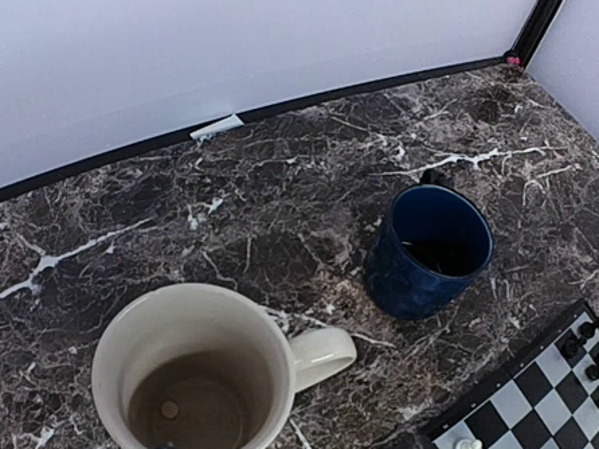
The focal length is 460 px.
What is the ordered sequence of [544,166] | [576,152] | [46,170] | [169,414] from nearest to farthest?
[169,414] < [46,170] < [544,166] < [576,152]

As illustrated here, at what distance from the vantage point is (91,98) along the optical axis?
15.43 inches

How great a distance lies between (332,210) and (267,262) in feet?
0.29

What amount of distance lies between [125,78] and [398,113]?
0.32m

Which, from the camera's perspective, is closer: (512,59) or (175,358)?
(175,358)

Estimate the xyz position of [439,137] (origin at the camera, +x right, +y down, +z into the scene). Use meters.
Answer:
(0.171, -0.105, 0.539)

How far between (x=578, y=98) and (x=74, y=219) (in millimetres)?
787

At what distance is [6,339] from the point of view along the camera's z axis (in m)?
0.31

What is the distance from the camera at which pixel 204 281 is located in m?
0.38

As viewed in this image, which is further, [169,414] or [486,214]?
[486,214]

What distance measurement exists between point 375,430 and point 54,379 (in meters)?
0.25

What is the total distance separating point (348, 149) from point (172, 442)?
1.122 feet

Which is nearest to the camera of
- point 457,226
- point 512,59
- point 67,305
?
point 67,305

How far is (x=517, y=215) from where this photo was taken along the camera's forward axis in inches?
19.13

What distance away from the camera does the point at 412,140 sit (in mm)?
525

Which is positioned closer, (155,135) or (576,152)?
(155,135)

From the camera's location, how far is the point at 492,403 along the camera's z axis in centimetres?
33.5

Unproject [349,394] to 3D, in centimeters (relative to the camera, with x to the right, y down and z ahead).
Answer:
(4.0, 13.1, 34.0)

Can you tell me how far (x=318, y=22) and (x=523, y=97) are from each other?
0.37m

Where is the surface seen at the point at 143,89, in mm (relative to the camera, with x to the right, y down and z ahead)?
(-152, -132, 419)

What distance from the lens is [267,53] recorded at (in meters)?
0.47

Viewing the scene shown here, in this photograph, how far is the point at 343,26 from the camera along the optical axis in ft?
1.62

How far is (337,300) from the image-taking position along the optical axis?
38.7cm
